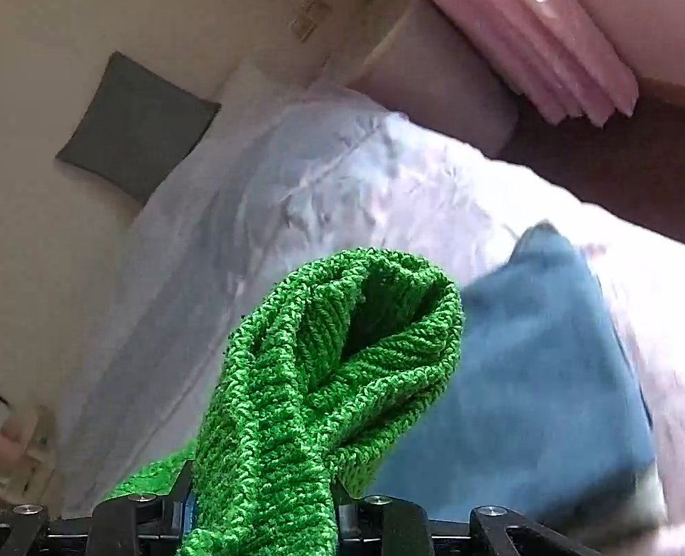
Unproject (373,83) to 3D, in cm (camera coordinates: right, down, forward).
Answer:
(8.4, -46.4, 116.5)

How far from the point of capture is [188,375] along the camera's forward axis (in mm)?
1091

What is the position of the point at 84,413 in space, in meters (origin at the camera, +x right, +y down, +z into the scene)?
(-0.807, 0.415, 1.434)

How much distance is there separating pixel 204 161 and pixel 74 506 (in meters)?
1.163

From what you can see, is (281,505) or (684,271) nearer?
(281,505)

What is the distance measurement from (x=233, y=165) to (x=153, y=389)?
0.624 m

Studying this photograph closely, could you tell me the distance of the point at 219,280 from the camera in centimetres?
118.3

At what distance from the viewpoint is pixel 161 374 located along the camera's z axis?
1.249 m

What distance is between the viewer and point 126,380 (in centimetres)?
135.0

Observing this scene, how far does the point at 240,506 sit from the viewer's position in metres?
0.082

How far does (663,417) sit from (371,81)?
3.386 feet

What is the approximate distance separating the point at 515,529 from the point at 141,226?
5.030ft

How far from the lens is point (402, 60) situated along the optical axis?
116.7 cm

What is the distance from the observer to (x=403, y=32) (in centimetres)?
114.2

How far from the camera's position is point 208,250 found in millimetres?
1271
